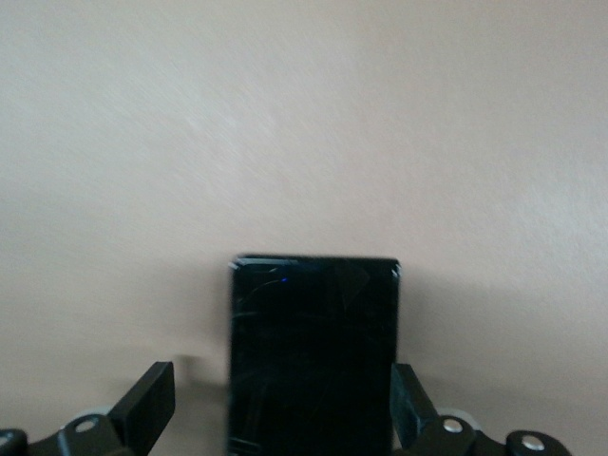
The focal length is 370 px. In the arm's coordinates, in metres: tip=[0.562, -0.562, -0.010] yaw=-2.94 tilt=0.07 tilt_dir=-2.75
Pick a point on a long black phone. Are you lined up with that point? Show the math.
Long black phone: pixel (313, 351)
Spot straight below the gripper: (283, 371)
Offset right in the picture ~ 0.012 m
Offset up in the picture ~ 0.015 m
Picture right, in the arm's axes = (cos(yaw), sin(yaw)) = (cos(-2.94), sin(-2.94)) = (-0.980, -0.200)
Picture up, in the arm's axes = (-sin(yaw), cos(yaw)) = (0.200, -0.980)
Move = offset right * picture right + offset up * picture up = 0.012 * (-0.980, -0.200) + 0.015 * (0.200, -0.980) = (-0.009, -0.017) m
Goal = tip + move = (0.562, -0.562) + (-0.009, -0.017) = (0.553, -0.579) m
Distance to move = sqrt((-0.009)**2 + (-0.017)**2) = 0.019 m
Lined up (within 0.02 m)? 0.019 < 0.02, so yes
